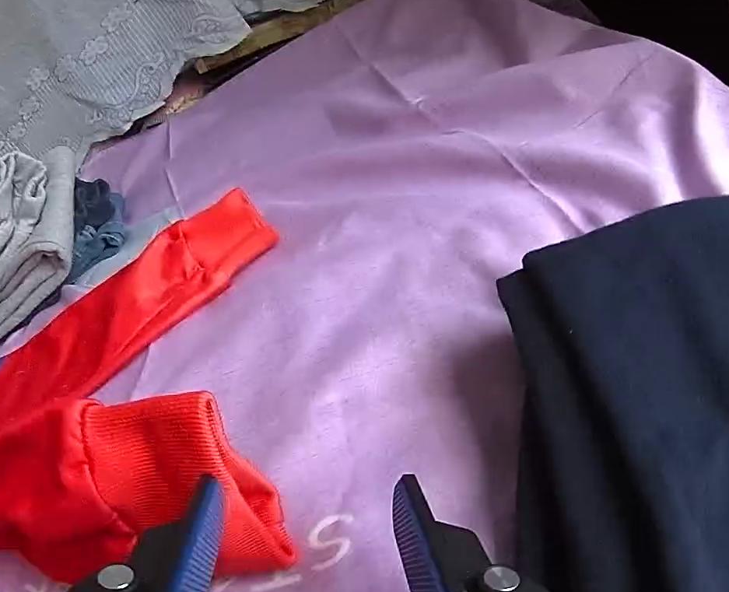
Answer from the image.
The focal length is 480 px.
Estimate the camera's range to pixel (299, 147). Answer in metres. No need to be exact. That's 0.43m.
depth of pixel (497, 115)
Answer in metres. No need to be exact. Roughly 0.33m from the viewpoint.
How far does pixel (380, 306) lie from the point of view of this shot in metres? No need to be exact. Looks like 0.24m.
